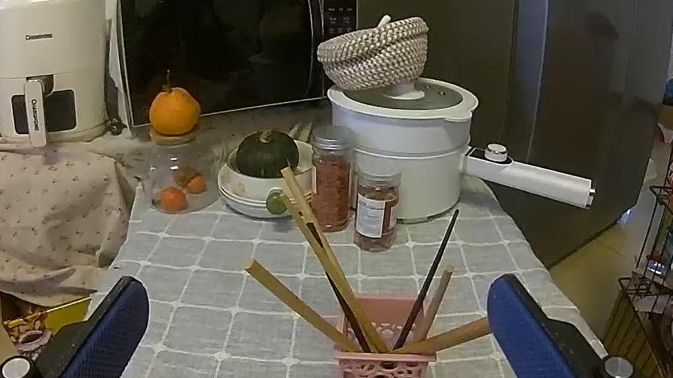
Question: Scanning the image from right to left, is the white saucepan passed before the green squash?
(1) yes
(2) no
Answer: 1

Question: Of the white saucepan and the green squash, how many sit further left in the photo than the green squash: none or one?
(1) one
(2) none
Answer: 2

